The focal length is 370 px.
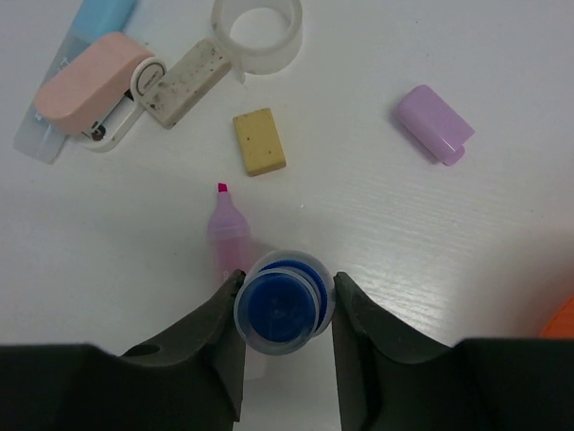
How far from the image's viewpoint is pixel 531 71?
21.2cm

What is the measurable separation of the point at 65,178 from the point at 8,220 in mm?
40

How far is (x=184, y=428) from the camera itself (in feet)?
0.199

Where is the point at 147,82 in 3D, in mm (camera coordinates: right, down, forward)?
(-78, -73, 208)

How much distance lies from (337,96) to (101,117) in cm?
13.2

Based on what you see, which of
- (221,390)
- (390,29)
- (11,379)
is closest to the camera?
(11,379)

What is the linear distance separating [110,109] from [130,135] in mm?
22

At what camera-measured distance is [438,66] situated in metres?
0.215

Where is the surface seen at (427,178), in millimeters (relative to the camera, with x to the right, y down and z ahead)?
(79, -21, 206)

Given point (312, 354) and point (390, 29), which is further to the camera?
point (390, 29)

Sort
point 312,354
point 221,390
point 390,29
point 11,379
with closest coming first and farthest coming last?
point 11,379 < point 221,390 < point 312,354 < point 390,29

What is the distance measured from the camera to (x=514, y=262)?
0.646 ft

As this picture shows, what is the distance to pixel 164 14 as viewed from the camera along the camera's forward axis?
230mm

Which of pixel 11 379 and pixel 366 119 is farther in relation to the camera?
pixel 366 119

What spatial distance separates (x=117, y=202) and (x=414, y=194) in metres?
0.168

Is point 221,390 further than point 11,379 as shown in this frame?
Yes

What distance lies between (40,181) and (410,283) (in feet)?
0.719

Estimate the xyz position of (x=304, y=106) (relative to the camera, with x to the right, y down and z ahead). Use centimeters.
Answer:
(1.0, -6.3, 21.6)

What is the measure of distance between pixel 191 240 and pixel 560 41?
0.242m

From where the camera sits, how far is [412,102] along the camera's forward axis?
0.644 feet

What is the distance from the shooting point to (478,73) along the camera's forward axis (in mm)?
214

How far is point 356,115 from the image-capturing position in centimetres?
21.4

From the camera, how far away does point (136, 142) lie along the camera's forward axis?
0.219 metres
